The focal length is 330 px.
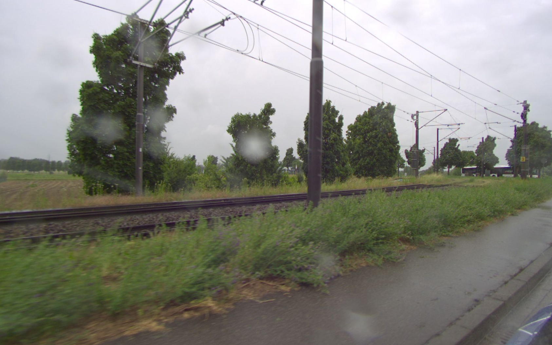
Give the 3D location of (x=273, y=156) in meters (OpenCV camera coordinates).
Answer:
(-0.17, -1.07, 23.43)

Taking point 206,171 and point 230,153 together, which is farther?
point 206,171

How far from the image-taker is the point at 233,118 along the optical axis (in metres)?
22.9

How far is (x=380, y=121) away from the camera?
38035 millimetres

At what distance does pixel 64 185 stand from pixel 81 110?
6647 mm

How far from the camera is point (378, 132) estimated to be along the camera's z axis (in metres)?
37.6

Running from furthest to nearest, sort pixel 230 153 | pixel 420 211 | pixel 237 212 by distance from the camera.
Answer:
pixel 230 153, pixel 237 212, pixel 420 211

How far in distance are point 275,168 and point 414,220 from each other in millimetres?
17759

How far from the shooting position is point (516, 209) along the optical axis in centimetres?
1081

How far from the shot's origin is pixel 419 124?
33.9 metres

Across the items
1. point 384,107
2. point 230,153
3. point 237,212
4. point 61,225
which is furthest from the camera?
point 230,153

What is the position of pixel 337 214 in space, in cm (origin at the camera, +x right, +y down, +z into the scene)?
(117, 76, 623)

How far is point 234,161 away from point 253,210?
13123mm

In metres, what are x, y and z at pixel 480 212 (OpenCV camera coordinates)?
(4.99, 0.95, 8.07)

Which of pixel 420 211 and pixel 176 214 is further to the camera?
pixel 176 214

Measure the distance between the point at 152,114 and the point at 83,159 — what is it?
490 cm

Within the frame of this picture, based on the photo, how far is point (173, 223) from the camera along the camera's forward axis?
7876 millimetres

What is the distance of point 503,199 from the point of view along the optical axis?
9.79 metres

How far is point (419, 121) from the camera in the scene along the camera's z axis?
3395 cm

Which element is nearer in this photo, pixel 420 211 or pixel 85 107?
pixel 420 211

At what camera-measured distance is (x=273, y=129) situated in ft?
80.4

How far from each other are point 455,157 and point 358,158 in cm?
5359

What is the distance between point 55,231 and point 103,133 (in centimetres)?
944
